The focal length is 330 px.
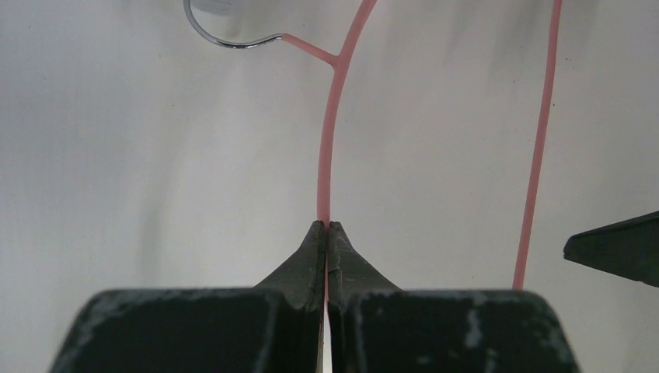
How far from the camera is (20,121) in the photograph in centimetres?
19.3

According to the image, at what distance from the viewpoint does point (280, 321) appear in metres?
0.04

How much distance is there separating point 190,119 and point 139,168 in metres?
0.04

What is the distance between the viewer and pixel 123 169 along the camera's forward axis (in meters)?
0.21

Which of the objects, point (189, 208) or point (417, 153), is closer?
point (189, 208)

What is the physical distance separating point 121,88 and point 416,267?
0.806 feet

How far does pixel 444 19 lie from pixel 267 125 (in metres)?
0.15

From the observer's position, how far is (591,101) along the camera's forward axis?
28.0 cm

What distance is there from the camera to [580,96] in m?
0.28

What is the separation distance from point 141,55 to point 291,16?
0.09 m

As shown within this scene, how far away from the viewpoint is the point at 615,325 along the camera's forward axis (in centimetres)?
34.5

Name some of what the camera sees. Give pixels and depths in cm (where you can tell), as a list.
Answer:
- metal hook (240,45): 21.0 cm
- pink hanger (326,148)

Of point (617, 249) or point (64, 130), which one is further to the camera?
point (64, 130)

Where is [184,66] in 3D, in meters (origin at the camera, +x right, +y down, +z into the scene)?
(-0.091, -0.076, 0.206)

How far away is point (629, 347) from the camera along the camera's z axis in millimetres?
357

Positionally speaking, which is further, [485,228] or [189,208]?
[485,228]

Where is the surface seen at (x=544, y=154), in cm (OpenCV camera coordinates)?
(18.1, -2.9, 28.0)

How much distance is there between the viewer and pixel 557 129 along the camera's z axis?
0.913ft
